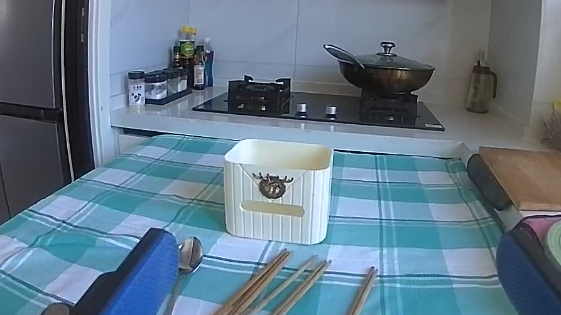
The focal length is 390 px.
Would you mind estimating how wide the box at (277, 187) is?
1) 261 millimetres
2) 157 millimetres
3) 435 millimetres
2) 157 millimetres
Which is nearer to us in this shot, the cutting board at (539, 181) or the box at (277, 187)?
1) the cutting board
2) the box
2) the box
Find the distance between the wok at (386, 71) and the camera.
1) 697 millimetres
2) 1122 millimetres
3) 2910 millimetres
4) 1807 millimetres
2) 1122 millimetres
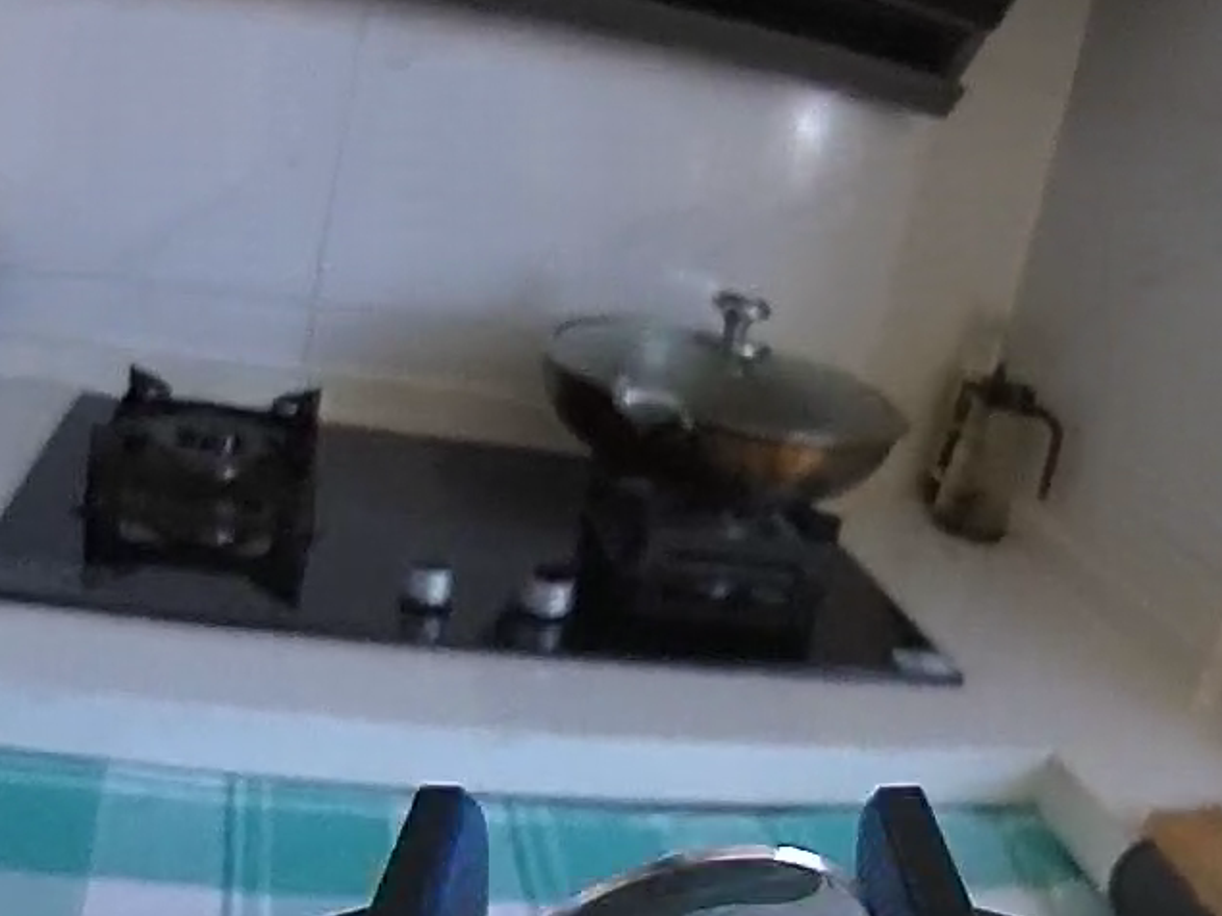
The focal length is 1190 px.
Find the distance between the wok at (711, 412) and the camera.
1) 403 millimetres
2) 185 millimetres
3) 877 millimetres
3) 877 millimetres
